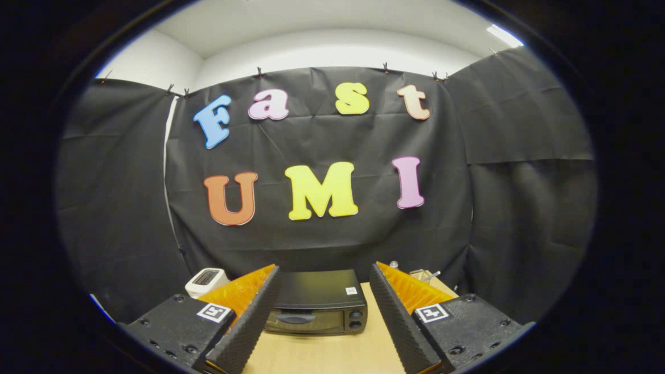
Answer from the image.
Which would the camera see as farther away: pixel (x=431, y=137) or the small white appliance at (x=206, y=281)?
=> Pixel (x=431, y=137)
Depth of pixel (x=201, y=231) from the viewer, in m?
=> ~0.78 m
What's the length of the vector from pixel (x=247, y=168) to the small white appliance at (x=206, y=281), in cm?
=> ~65 cm
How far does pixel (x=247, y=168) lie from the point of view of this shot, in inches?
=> ~34 in
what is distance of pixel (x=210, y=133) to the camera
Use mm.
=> ~858 mm
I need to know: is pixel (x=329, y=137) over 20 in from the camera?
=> Yes
